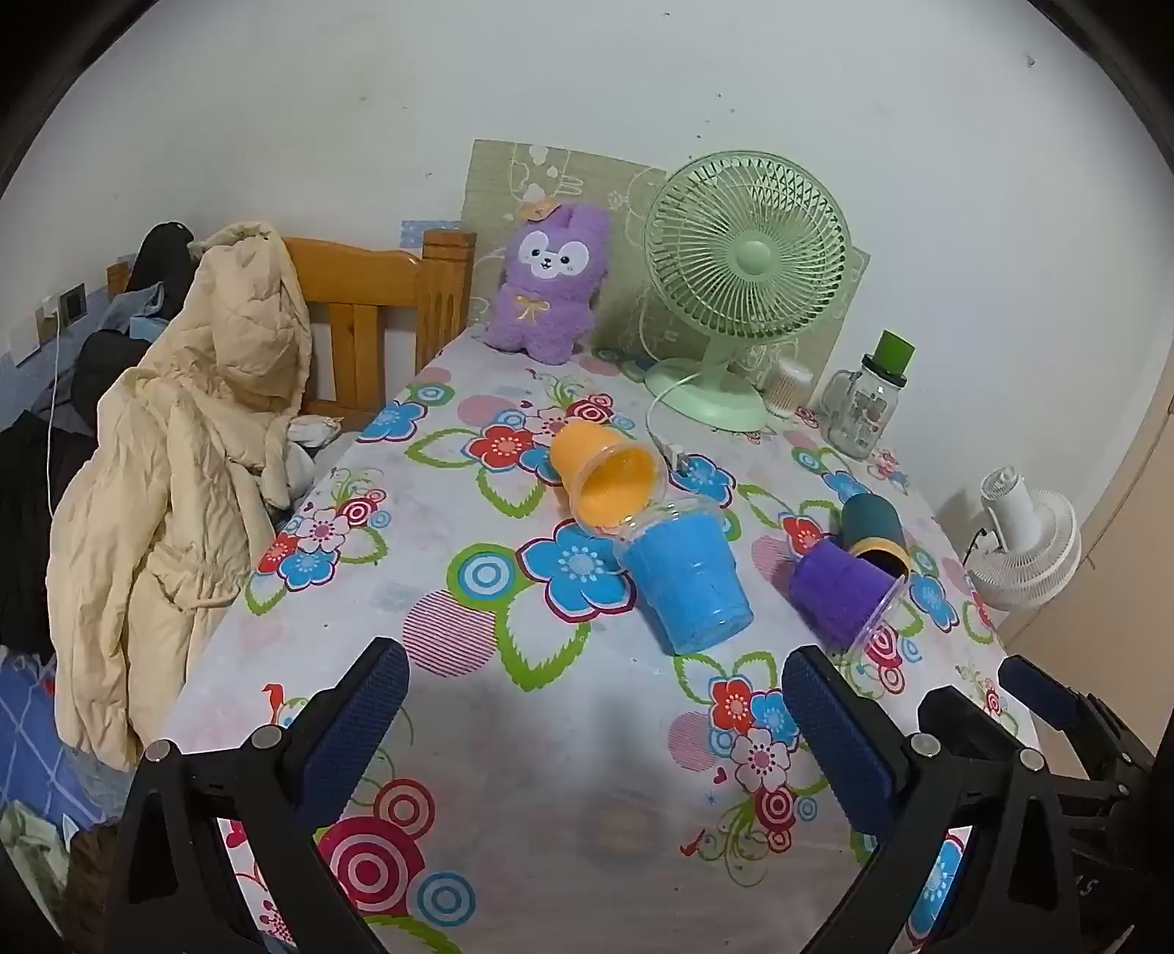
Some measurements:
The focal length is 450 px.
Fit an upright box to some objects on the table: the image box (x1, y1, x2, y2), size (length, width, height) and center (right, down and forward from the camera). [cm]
- blue plastic cup: [616, 498, 754, 655], [16.3, 7.6, 6.9], [5.6, 4.0, 29.9] cm

